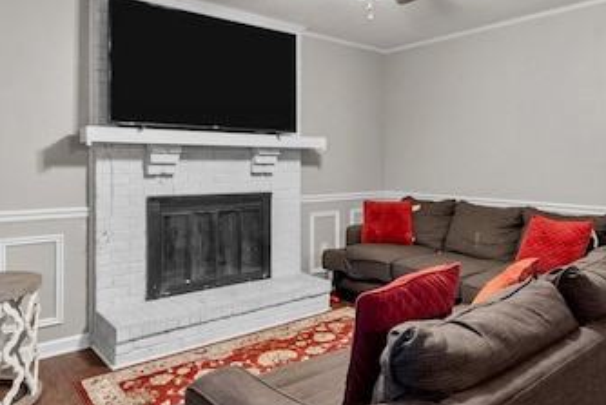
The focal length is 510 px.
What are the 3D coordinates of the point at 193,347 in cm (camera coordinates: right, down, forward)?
(-70, 93, 346)

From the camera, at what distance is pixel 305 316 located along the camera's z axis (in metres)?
3.99

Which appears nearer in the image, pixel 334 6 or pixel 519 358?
pixel 519 358

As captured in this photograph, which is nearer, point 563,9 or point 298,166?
point 563,9

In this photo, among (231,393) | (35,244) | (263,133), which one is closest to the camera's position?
(231,393)

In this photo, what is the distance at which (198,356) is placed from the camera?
3304 millimetres

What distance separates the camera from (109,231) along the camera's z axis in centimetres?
359

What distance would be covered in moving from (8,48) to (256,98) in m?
1.73

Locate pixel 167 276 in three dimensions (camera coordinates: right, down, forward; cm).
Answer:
(-97, 53, 385)

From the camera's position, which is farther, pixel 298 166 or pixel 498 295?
pixel 298 166

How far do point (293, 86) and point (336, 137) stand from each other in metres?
0.78

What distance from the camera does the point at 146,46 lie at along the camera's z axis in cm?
359

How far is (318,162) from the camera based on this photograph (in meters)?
4.85

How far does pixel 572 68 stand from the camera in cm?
369

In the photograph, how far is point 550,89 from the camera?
385 centimetres

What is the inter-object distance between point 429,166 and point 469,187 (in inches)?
20.1

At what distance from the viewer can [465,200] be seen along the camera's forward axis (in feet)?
14.8

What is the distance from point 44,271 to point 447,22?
3.57 meters

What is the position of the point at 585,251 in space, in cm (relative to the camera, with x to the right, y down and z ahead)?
(184, 31, 316)

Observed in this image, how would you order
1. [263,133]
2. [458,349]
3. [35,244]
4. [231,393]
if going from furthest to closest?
[263,133] → [35,244] → [231,393] → [458,349]

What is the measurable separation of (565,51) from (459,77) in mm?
997

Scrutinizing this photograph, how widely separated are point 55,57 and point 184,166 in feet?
3.63

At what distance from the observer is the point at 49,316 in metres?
3.44
